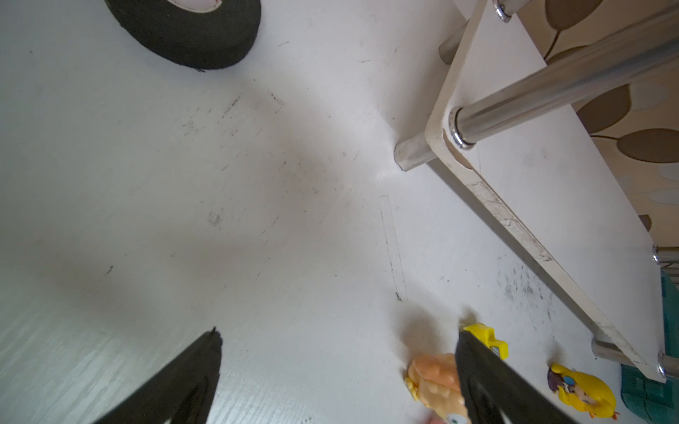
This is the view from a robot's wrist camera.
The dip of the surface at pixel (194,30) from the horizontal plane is 3 degrees.
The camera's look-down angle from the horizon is 61 degrees.
